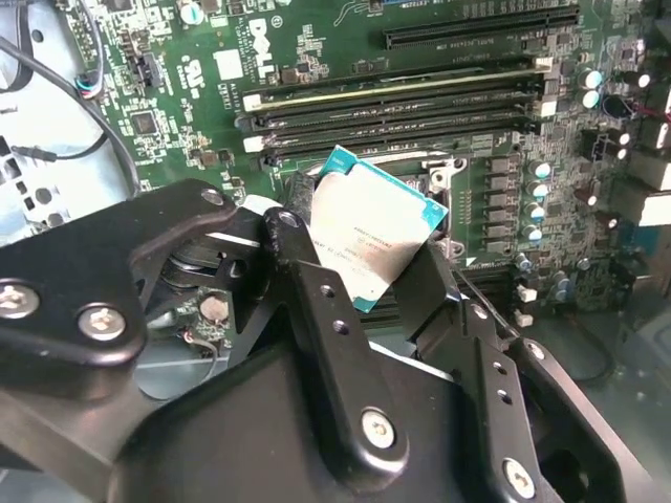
Question: Is point (539, 23) in excess of 8.3 cm from the lens?
Answer: yep

Question: distance camera the cpu @ (375, 235)
(Unit: cm)
Answer: approx. 14 cm

Question: From where this photo was taken, how far away is point (414, 17) in cm?
Answer: approx. 20 cm

Question: What depth does the camera see point (572, 123) at in cm?
Answer: approx. 22 cm

Question: How far away from the viewer does point (74, 385) sit in cm?
Answer: approx. 6 cm

Question: What's the z-distance of point (55, 20) from the camera in cm?
Answer: approx. 21 cm

Question: Distance from camera to point (529, 480): does it exceed 11 cm?
Answer: nope

